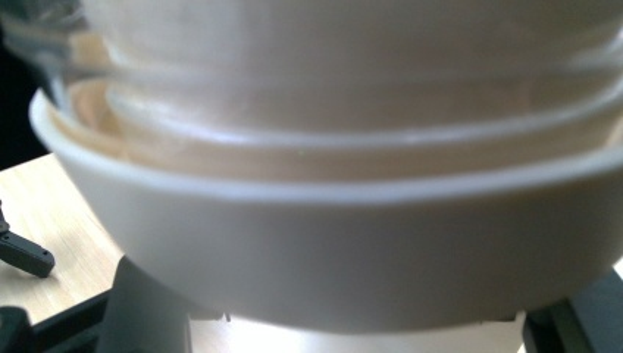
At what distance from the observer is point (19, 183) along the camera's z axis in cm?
38.9

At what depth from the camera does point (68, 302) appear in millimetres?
248

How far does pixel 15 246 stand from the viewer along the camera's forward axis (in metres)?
0.242

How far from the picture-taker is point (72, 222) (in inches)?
12.73
